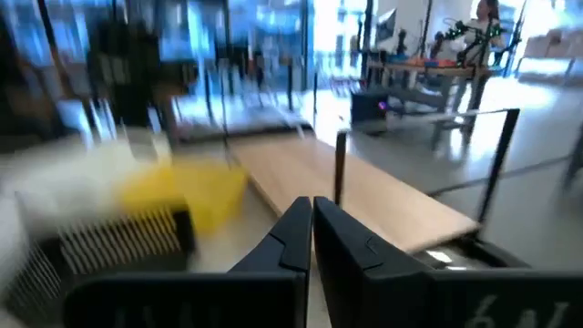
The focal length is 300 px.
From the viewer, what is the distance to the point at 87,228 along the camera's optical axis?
0.375 metres

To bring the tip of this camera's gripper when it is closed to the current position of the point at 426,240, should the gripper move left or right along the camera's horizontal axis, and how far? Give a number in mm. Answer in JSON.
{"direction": "right", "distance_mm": 169}

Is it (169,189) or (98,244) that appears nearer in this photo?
(98,244)

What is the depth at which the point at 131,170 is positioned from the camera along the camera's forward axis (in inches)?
20.96

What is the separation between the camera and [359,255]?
64mm

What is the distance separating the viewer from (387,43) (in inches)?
69.79

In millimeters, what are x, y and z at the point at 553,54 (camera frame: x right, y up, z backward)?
(2144, 894, -2381)

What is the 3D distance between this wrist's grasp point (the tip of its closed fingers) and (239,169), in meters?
0.465

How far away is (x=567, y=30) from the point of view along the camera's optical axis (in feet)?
7.658

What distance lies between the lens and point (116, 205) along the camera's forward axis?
1.393 ft

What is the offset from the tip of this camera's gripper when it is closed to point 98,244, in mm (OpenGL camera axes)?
(-240, -78, -243)

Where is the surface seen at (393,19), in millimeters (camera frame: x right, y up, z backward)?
(611, 854, -1736)

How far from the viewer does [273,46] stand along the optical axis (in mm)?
1957

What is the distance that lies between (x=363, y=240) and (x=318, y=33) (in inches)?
82.69

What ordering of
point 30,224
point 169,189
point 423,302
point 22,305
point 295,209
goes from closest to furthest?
point 423,302 → point 295,209 → point 22,305 → point 30,224 → point 169,189

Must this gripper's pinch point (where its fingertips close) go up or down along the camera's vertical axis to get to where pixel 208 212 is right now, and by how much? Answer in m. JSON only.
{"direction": "down", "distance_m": 0.051}

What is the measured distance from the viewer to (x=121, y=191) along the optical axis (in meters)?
0.462

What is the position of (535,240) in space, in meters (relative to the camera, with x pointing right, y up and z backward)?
(0.968, -0.299, -1.153)

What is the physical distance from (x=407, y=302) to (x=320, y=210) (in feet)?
0.161

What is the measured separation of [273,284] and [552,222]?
1.680 metres

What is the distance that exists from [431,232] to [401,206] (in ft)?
0.230

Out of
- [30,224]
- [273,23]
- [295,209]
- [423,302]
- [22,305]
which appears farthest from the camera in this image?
[273,23]

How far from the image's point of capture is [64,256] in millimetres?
331

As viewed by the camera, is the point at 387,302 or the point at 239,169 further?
the point at 239,169

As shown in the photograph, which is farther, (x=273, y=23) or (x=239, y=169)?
(x=273, y=23)

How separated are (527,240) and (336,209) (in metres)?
1.437

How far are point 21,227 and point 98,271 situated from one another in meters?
0.146
